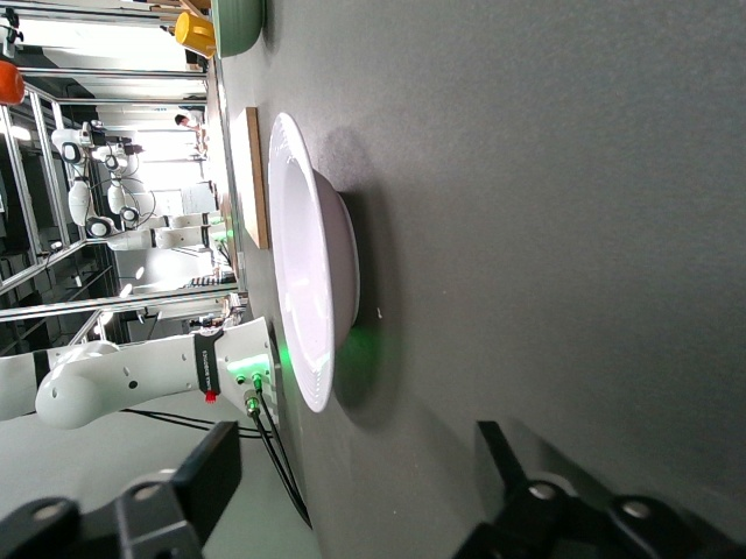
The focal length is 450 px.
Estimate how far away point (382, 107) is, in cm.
23.2
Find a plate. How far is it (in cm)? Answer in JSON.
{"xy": [315, 282], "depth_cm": 37.7}
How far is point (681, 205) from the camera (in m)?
0.09
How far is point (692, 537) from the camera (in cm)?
9.0
